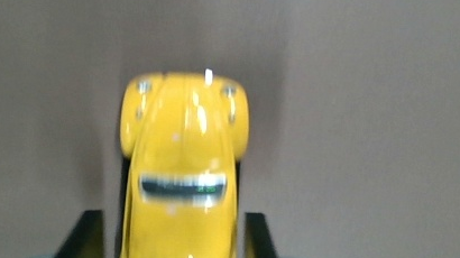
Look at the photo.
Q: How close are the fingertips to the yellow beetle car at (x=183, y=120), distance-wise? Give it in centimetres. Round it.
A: Around 5 cm.
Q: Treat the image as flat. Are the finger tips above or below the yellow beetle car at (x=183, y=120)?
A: Below.
